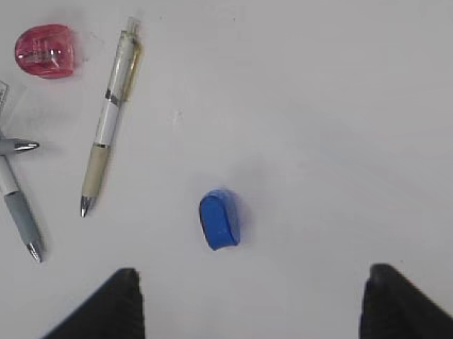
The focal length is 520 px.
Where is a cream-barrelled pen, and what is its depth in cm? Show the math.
Pixel: (128, 53)
Edges: (87, 213), (136, 20)
Size in the image = sqrt((136 - 87)**2 + (213 - 20)**2) = 199 px
True size ~ 14.6 cm
Distance from the camera = focal length * true size / size in the image = 520 * 14.6 / 199 = 38.2 cm
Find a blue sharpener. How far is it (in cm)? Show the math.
Pixel: (217, 213)
Edges: (213, 191), (224, 246)
Size in the image = sqrt((224 - 213)**2 + (246 - 191)**2) = 56 px
True size ~ 3.7 cm
Distance from the camera = focal length * true size / size in the image = 520 * 3.7 / 56 = 34.4 cm
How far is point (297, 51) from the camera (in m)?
0.365
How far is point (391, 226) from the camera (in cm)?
35.5
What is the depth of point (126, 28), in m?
0.385
